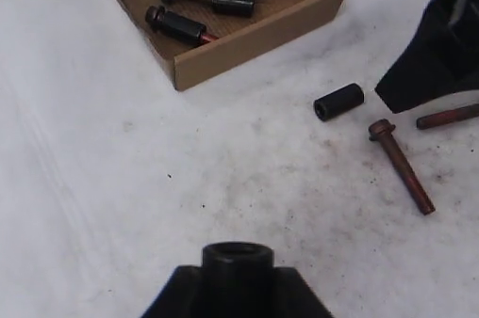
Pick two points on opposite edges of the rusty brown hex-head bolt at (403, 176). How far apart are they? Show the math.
Actual size ≈ 7.1 cm
Edges: (377, 121), (421, 212)
Apparent size = sqrt((421 - 377)^2 + (212 - 121)^2) = 101 px
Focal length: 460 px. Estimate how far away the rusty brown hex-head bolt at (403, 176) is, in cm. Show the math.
Depth = focal length * actual size / apparent size = 460 * 7.1 / 101 = 32.3 cm
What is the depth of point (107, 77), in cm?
36.6
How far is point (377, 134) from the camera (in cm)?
33.7
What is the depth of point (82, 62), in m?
0.371
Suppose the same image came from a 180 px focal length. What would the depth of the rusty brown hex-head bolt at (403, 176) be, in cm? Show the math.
Depth = focal length * actual size / apparent size = 180 * 7.1 / 101 = 12.7 cm
